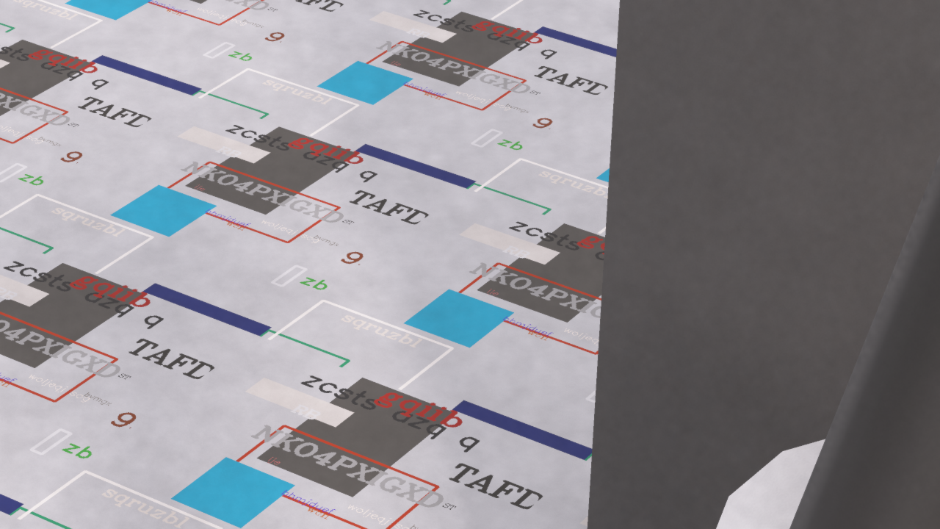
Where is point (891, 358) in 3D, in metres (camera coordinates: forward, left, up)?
(0.713, -0.103, -0.023)

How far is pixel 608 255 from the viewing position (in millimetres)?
1833

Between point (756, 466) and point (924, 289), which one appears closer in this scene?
point (924, 289)

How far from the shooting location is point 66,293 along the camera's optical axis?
2.739 m

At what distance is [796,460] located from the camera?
0.804 m

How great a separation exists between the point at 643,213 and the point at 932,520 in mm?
1096

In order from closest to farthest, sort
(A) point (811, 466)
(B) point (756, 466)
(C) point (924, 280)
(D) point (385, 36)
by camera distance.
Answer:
(C) point (924, 280), (A) point (811, 466), (B) point (756, 466), (D) point (385, 36)

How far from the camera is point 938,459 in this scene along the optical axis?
0.705 m

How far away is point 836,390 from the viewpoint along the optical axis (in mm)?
1778

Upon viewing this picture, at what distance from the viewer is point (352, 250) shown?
9.266ft

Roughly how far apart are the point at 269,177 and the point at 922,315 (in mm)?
2270

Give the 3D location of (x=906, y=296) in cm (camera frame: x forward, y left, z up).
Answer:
(70.7, -10.6, -0.8)

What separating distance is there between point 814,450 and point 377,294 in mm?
1958

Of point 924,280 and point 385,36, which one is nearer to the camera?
point 924,280

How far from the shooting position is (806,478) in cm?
79.4

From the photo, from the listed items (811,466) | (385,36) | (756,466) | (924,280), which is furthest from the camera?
(385,36)

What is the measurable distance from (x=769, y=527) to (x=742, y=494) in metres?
0.031

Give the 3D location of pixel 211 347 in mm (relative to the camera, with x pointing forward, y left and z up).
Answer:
(2663, 237, -76)

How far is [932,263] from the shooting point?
69.7 cm

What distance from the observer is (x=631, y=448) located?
189.0 cm

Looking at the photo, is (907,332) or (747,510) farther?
(747,510)

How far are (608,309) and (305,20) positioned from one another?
1.475m

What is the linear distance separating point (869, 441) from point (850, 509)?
20 mm
